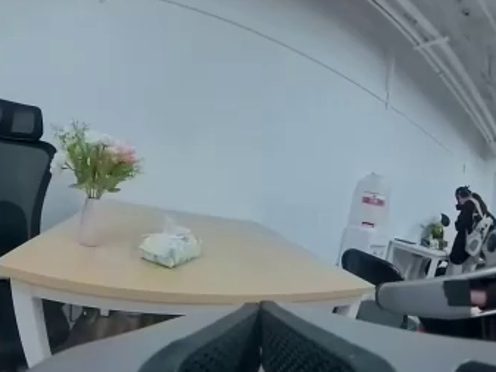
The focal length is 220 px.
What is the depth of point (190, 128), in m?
1.370
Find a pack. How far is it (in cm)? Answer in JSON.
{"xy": [169, 250], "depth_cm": 51.6}
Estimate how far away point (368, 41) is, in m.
1.961
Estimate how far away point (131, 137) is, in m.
1.226
